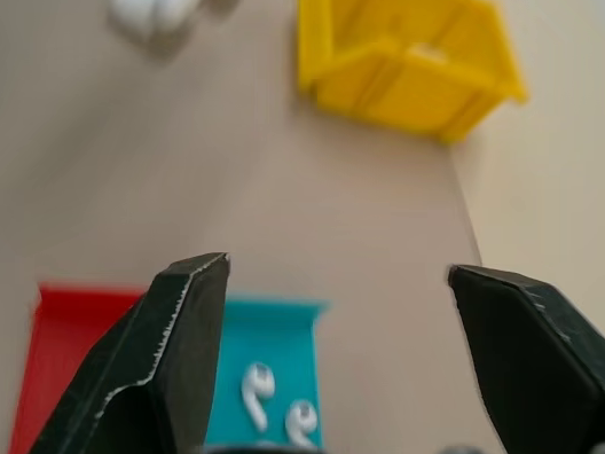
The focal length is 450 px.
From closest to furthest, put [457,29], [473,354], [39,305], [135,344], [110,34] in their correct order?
[135,344]
[473,354]
[39,305]
[110,34]
[457,29]

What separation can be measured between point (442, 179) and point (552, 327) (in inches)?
13.19

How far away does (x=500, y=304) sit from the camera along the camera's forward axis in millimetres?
77

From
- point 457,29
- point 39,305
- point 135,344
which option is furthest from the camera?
point 457,29

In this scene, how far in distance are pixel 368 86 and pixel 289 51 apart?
9.3 cm

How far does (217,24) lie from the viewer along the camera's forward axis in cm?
36.8

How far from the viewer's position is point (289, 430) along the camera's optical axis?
0.764 feet

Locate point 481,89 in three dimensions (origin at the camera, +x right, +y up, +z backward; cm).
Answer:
(13.5, 10.3, -34.0)

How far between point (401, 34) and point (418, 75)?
0.11 metres

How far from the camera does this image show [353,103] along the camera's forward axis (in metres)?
0.35

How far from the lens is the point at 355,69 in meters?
0.32

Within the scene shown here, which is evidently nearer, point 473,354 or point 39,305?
point 473,354

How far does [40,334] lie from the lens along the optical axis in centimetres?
21.0

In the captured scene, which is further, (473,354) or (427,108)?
(427,108)

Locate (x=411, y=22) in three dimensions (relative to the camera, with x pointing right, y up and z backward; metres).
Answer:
(0.097, 0.181, -0.402)

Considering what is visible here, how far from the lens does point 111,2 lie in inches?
12.61

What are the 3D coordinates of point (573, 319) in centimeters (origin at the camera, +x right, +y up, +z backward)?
(4.1, -1.4, -6.6)

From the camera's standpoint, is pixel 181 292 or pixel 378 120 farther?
pixel 378 120

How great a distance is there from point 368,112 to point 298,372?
0.21 metres

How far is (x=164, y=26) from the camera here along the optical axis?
31.9 centimetres

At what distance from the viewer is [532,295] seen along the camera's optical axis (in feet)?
0.23

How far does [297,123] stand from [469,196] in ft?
0.53
